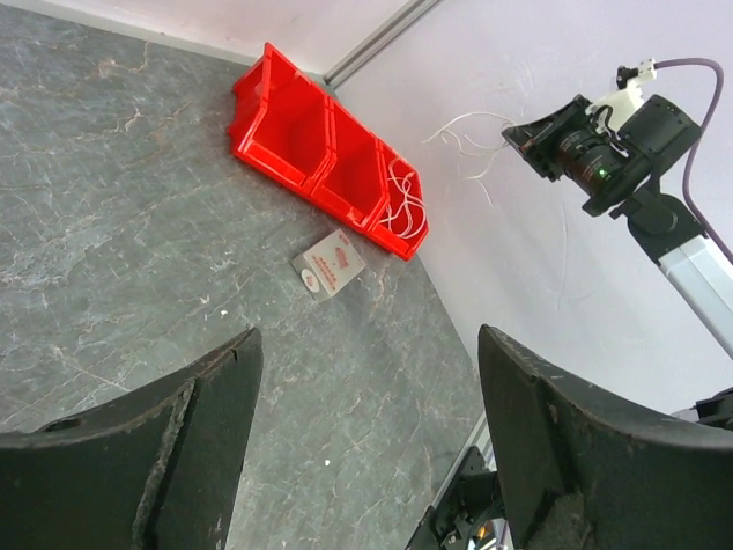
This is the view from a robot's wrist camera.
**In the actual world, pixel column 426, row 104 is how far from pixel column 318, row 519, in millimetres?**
My estimate is 739 mm.

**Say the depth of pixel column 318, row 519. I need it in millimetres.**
Around 469 mm.

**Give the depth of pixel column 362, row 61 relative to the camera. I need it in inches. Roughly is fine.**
About 36 in.

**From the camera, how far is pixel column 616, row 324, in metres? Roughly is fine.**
Roughly 0.80 m from the viewpoint.

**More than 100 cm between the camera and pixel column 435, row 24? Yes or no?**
no

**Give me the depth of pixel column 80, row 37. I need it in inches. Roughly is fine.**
Pixel column 80, row 37 sits about 19 in away.

